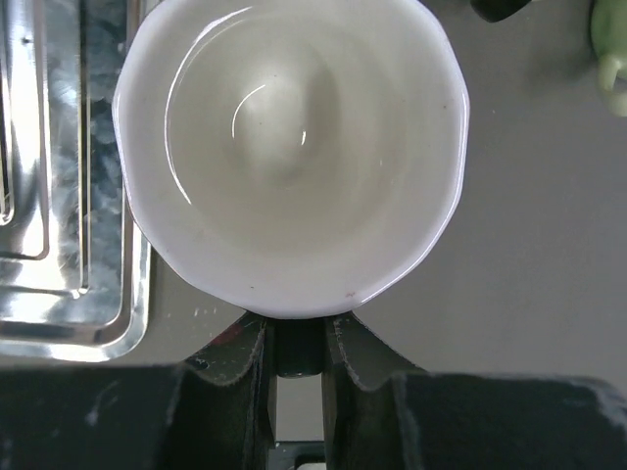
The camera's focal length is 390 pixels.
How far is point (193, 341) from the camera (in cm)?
27.6
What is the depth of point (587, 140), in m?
0.263
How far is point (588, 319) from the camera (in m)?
0.311
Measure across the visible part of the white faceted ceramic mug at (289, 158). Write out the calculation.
Physical size ≈ 7.9 cm
Edge pixels: (121, 158), (463, 158)
Size in pixels = 463 − 121 = 342 px
